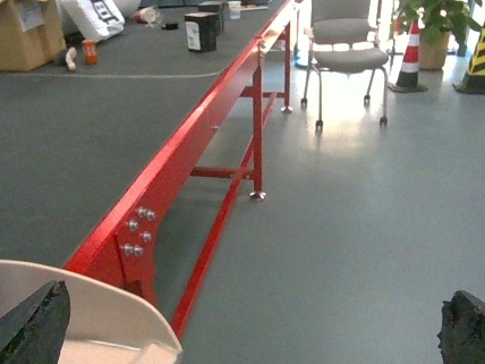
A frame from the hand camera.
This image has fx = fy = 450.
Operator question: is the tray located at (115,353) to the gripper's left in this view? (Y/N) Y
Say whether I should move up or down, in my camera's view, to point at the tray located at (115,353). down
